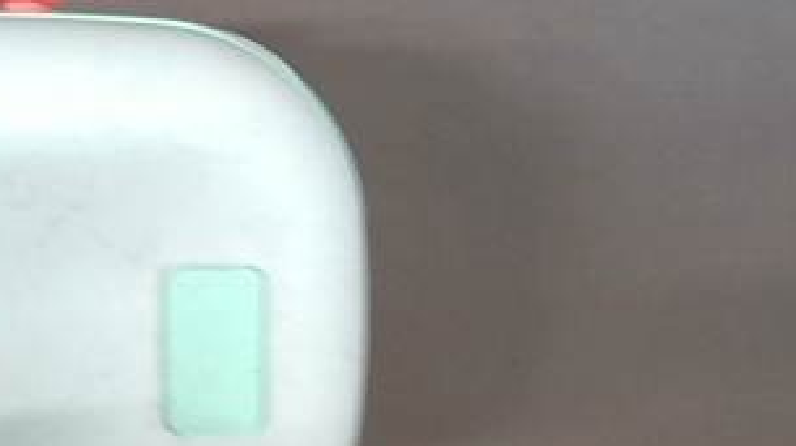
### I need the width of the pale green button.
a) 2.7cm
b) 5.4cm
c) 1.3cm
a

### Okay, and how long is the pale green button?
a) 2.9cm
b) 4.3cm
b

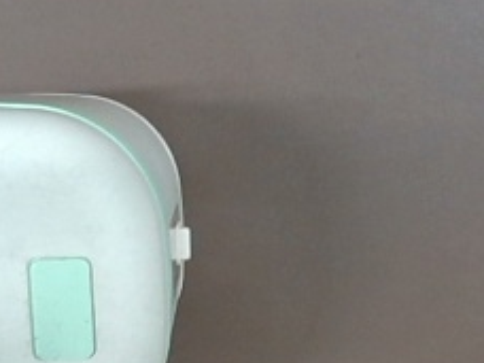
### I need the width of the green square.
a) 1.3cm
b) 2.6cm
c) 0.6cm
b

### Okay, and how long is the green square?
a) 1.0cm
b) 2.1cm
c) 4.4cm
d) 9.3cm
c

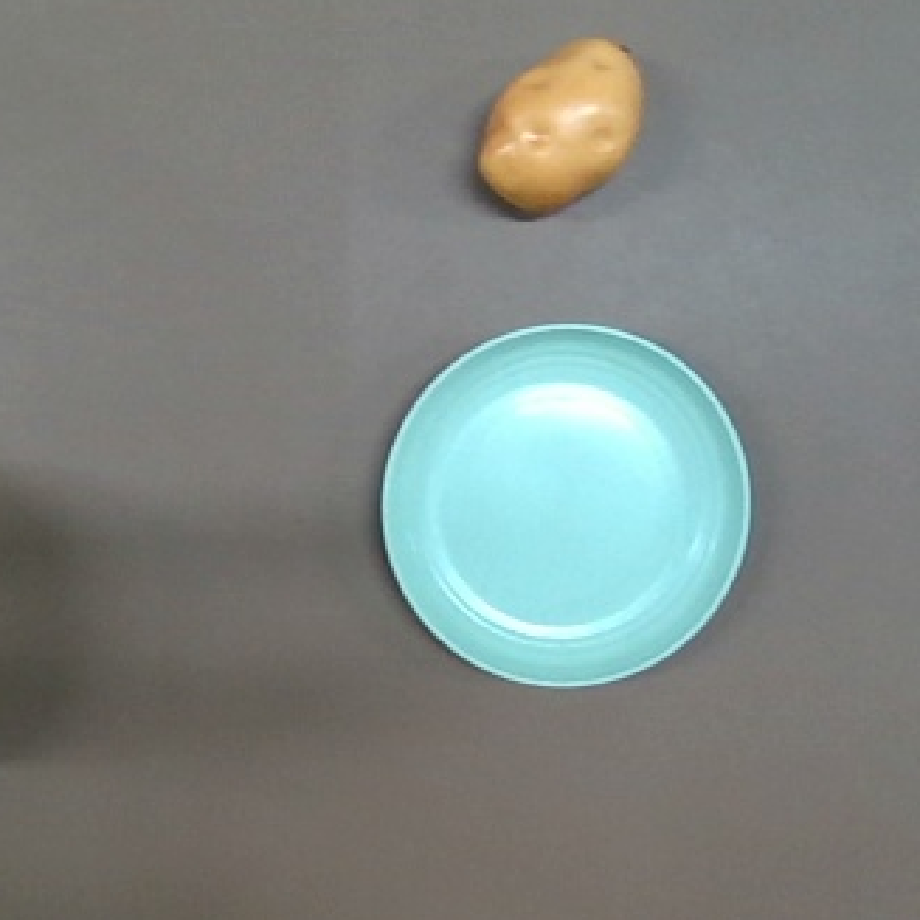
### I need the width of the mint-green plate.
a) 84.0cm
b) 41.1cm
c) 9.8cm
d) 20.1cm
d

